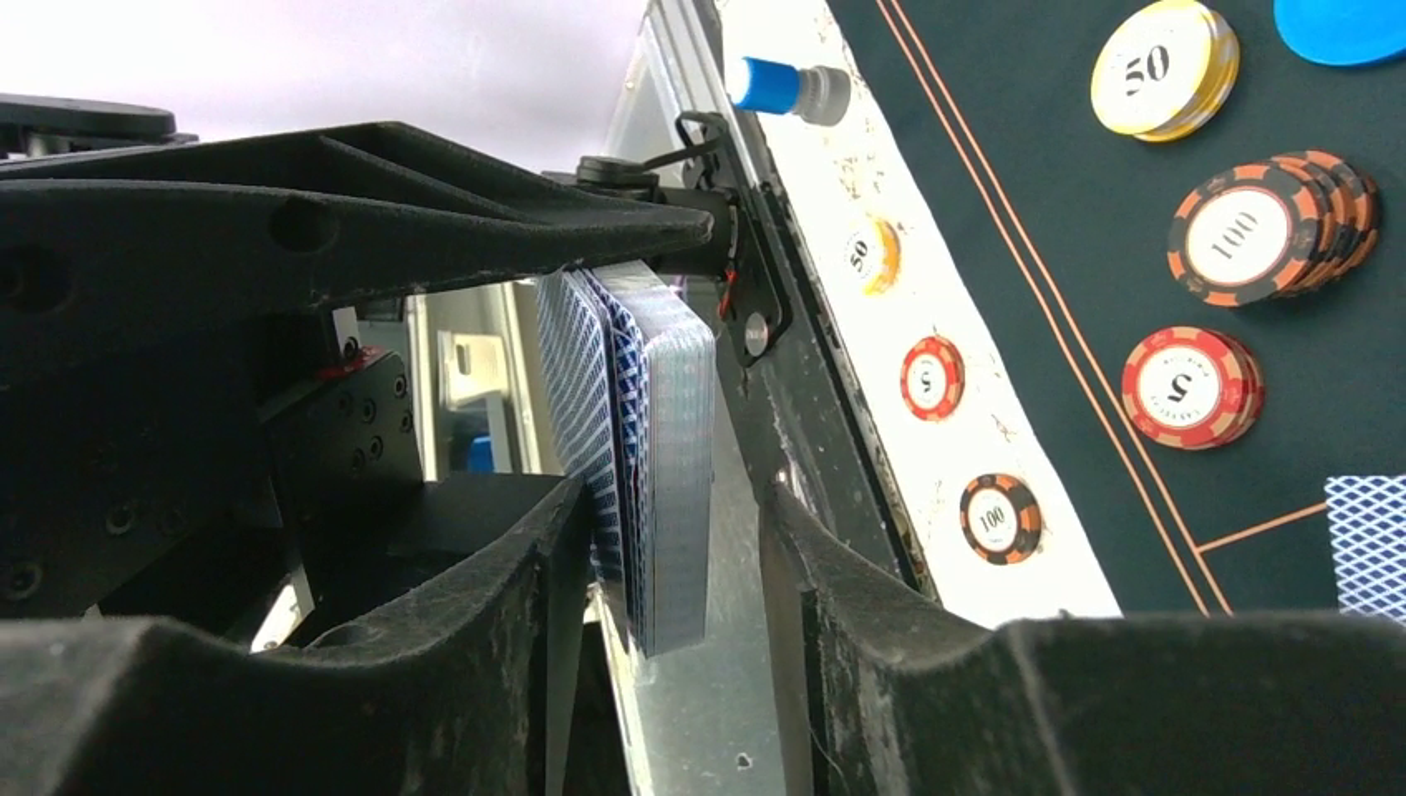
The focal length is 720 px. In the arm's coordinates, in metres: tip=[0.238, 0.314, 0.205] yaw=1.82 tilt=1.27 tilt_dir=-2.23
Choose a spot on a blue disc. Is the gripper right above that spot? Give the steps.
Blue disc: at (1340, 45)
Going straight down, the gripper lands at: (682, 493)
Gap right in the picture ≈ 0.035 m
Gap up in the picture ≈ 0.115 m
Picture right, in the arm's axes = (cos(yaw), sin(yaw)) = (cos(1.82), sin(1.82)) = (-0.247, 0.969)
Picture up, in the arm's axes = (-sin(yaw), cos(yaw)) = (-0.969, -0.247)
Move = gap right × picture right + gap up × picture up = 0.035 × (-0.247, 0.969) + 0.115 × (-0.969, -0.247) = (-0.120, 0.006) m
Goal = tip + move = (0.238, 0.314) + (-0.120, 0.006) = (0.118, 0.320) m
Length of the move = √((-0.120)² + 0.006²) = 0.120 m
Lined up (within 0.02 m)? 0.120 ≥ 0.02, so no
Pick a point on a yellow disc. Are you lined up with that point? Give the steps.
Yellow disc: at (871, 249)
Going straight down, the gripper lands at: (682, 493)
Gap right in the picture ≈ -0.166 m, after correcting for the viewing angle (in raw pixels, the point is right of the landing spot)
Gap up in the picture ≈ 0.094 m
Picture right, in the arm's axes = (cos(yaw), sin(yaw)) = (cos(1.82), sin(1.82)) = (-0.247, 0.969)
Picture up, in the arm's axes = (-sin(yaw), cos(yaw)) = (-0.969, -0.247)
Move = gap right × picture right + gap up × picture up = -0.166 × (-0.247, 0.969) + 0.094 × (-0.969, -0.247) = (-0.050, -0.184) m
Goal = tip + move = (0.238, 0.314) + (-0.050, -0.184) = (0.188, 0.130) m
Length of the move = √((-0.050)² + (-0.184)²) = 0.191 m
Lined up (within 0.02 m)? 0.191 ≥ 0.02, so no
